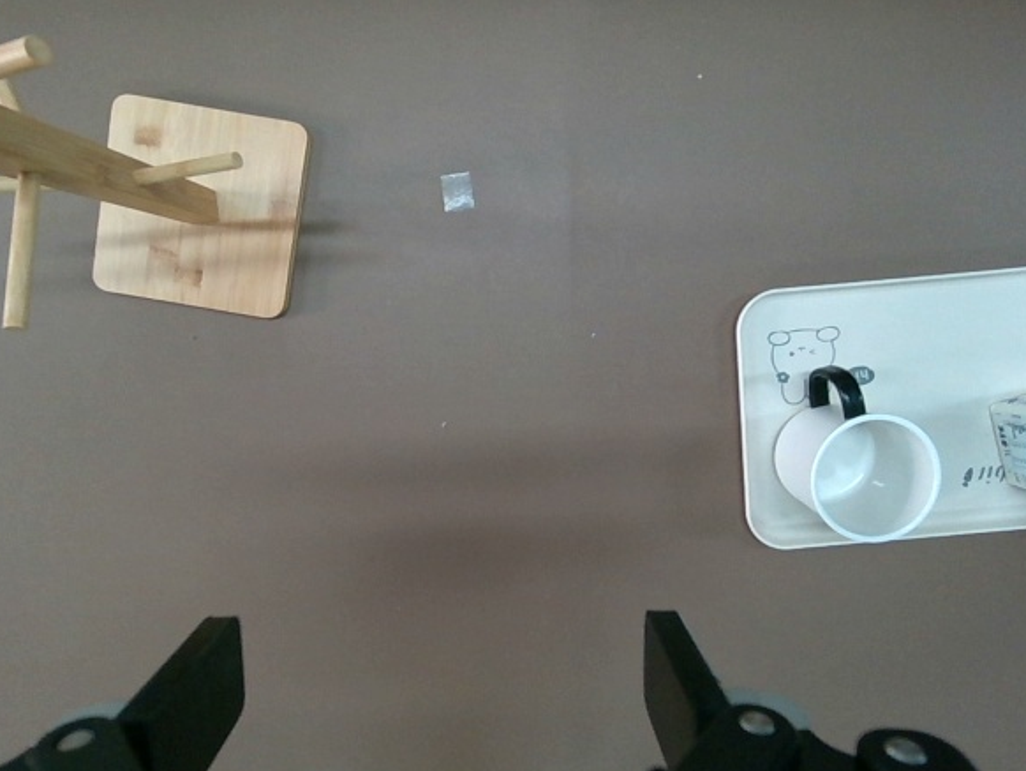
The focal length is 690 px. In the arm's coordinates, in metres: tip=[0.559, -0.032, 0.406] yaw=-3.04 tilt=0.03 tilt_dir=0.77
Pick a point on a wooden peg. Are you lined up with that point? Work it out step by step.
Wooden peg: at (9, 59)
Spot straight below the gripper: (490, 392)
Gap right in the image ≈ -0.155 m
Gap up in the image ≈ 0.165 m
Image right, in the arm's axes = (cos(yaw), sin(yaw)) = (cos(-3.04), sin(-3.04)) = (-0.995, -0.101)
Image up, in the arm's axes = (-sin(yaw), cos(yaw)) = (0.101, -0.995)
Move = gap right × image right + gap up × image up = -0.155 × (-0.995, -0.101) + 0.165 × (0.101, -0.995) = (0.171, -0.149) m
Target = tip + move = (0.559, -0.032) + (0.171, -0.149) = (0.730, -0.181) m
Length of the move = √(0.171² + (-0.149)²) = 0.227 m
Lined up (within 0.02 m)? 0.227 ≥ 0.02, so no
